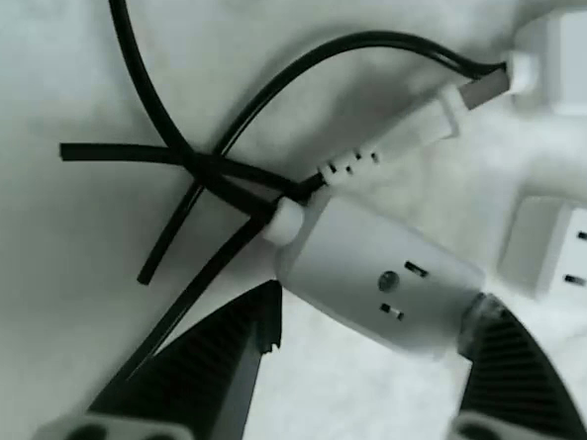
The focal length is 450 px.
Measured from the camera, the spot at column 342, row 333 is 14.5 cm away.
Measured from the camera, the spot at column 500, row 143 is 14.6 cm away.
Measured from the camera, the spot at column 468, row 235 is 14.8 cm away.
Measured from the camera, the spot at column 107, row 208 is 12.8 cm away.
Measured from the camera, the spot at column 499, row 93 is 13.2 cm away.
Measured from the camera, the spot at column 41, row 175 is 12.4 cm away.
